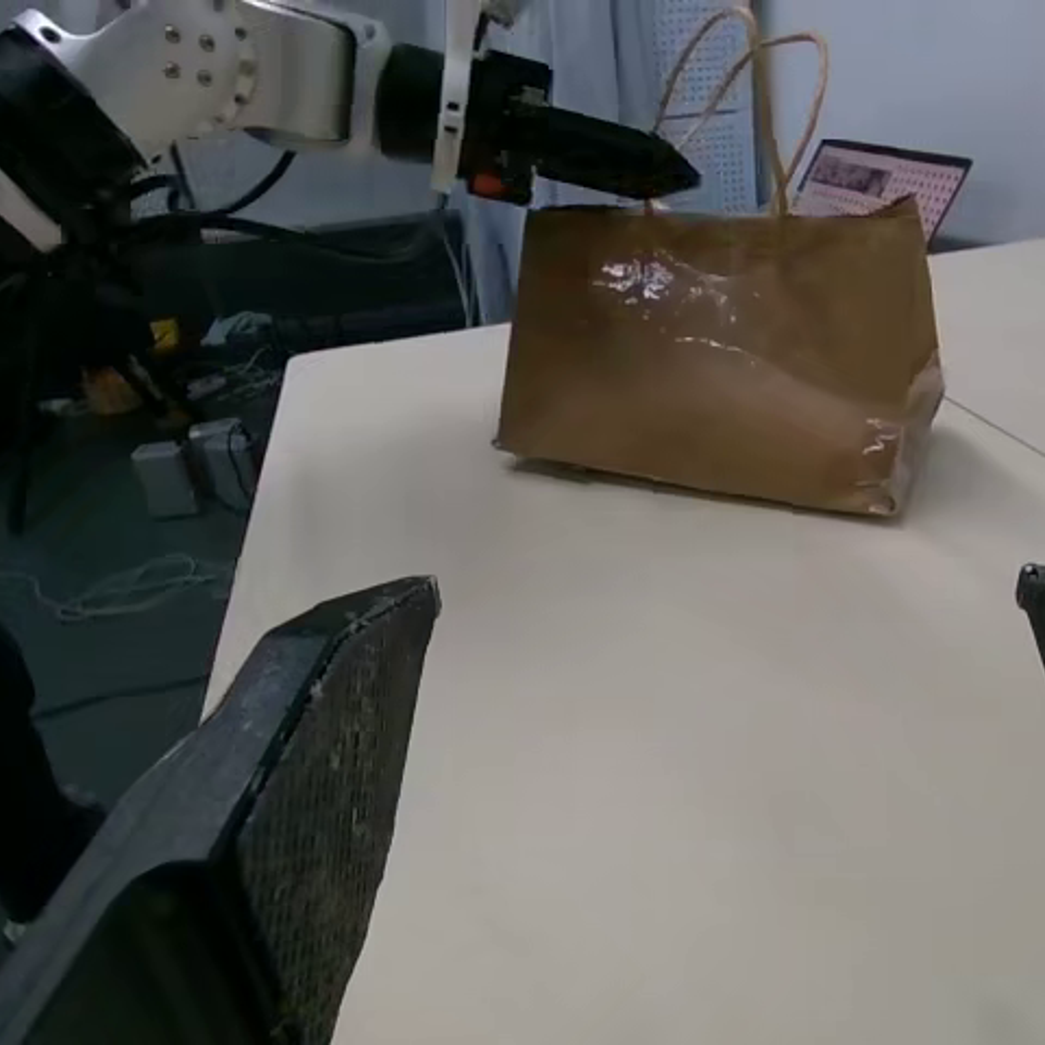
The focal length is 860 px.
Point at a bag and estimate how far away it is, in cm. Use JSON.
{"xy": [752, 358], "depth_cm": 37.9}
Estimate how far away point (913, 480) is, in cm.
36.7
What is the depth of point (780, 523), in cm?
37.3
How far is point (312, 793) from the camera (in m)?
0.067
